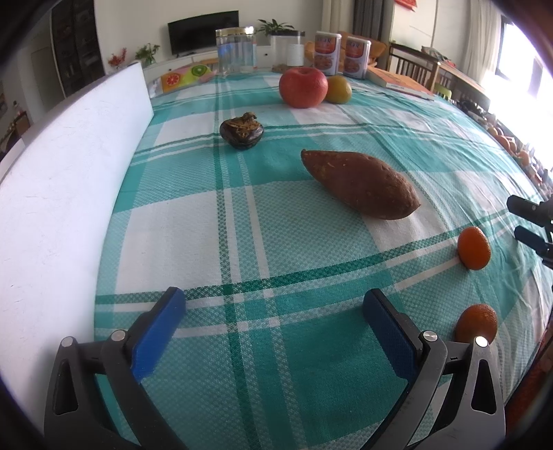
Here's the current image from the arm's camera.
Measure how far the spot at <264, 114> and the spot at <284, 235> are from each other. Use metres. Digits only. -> 0.188
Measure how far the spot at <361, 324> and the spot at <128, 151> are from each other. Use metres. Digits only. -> 0.266
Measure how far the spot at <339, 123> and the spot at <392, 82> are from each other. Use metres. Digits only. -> 0.362
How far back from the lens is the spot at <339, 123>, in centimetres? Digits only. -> 23.5
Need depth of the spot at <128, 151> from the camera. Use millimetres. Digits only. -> 186
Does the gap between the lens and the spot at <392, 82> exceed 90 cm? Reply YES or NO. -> NO.
